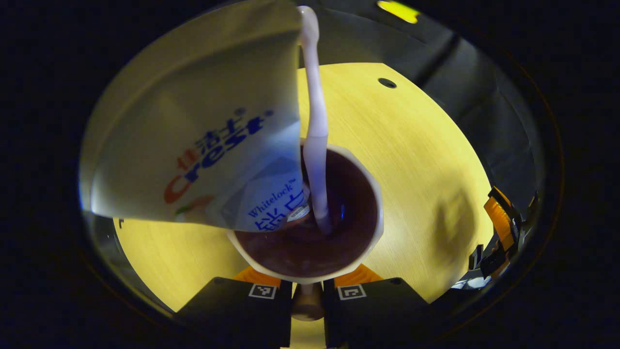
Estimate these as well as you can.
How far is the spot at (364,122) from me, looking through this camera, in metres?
I'd estimate 0.24 m.
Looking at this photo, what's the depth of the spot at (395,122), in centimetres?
Maybe 25 cm.
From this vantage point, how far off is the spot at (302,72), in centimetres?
Its depth is about 29 cm.
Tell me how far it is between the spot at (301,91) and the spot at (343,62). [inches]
About 8 in, straight-line.
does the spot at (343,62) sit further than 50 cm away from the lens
no
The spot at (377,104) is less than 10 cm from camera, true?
no
